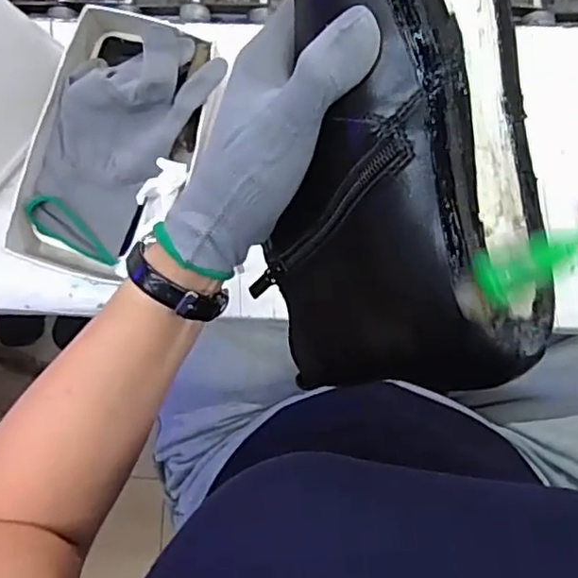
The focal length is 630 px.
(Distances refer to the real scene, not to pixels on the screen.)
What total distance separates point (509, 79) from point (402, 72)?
0.06m

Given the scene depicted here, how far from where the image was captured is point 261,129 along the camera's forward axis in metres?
0.26

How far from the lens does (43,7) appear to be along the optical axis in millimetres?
521

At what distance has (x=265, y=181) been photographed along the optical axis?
26.7 centimetres

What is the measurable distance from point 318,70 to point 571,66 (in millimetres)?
337

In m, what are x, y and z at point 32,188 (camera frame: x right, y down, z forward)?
(-0.183, -0.075, 0.449)

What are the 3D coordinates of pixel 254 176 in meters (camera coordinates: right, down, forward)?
(-0.014, -0.049, 0.265)

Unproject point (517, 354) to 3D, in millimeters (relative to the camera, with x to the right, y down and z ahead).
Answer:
(86, 23, 243)

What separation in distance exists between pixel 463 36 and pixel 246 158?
0.10 metres

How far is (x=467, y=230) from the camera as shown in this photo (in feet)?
0.78

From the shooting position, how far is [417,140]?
0.24 m

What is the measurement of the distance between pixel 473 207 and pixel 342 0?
0.328 ft

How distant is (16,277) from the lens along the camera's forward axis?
48.6cm

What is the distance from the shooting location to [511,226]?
0.25 metres

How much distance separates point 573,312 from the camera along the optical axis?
0.47 metres

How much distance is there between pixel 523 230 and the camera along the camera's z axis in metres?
0.26
